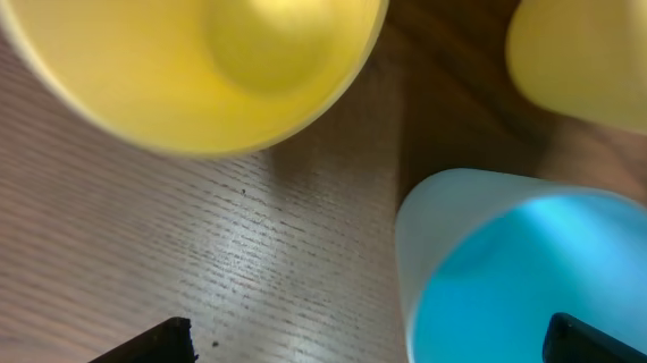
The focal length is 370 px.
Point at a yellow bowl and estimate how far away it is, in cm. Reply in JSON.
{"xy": [203, 77], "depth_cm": 13.2}
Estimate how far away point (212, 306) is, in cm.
17.9
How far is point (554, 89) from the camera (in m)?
0.130
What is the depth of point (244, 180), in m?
0.164
